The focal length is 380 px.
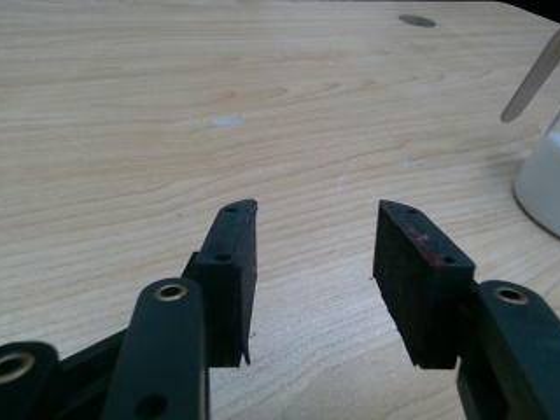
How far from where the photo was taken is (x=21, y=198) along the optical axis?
0.18 meters

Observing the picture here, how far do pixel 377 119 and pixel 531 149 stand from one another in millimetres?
113

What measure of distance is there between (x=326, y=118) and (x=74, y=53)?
0.21 metres

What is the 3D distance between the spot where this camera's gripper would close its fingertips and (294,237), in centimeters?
7.3

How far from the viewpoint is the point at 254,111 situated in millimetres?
271

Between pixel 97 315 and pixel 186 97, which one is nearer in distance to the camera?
pixel 97 315

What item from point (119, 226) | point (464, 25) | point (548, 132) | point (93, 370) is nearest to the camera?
point (93, 370)

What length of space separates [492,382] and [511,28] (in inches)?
23.37

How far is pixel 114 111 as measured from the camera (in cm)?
25.2

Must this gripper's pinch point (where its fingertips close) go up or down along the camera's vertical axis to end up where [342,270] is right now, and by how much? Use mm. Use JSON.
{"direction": "down", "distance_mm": 20}

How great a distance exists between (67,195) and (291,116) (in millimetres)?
152

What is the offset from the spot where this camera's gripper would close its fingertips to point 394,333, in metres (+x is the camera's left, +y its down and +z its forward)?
(-0.036, 0.042, 0.039)

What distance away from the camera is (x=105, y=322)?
14.3 centimetres

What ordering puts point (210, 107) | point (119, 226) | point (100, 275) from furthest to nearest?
point (210, 107) > point (119, 226) > point (100, 275)

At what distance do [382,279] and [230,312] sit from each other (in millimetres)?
45

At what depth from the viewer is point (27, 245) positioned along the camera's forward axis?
0.541 ft

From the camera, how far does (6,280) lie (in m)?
0.15

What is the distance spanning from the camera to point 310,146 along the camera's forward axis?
0.807 feet

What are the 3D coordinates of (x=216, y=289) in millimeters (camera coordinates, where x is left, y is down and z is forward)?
(12, 15, 74)

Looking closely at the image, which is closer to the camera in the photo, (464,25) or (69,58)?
(69,58)

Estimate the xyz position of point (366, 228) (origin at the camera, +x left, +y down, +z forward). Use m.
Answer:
(-0.045, 0.009, 0.195)

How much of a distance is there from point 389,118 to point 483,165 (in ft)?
0.24

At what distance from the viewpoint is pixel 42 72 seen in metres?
0.28

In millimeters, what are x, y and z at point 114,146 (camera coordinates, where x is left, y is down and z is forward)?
(97, -38, 224)

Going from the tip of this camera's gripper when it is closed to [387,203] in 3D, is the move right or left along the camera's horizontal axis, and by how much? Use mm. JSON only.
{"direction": "right", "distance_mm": 19}

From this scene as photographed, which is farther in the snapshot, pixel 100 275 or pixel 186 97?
pixel 186 97

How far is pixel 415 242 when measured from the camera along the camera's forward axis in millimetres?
81
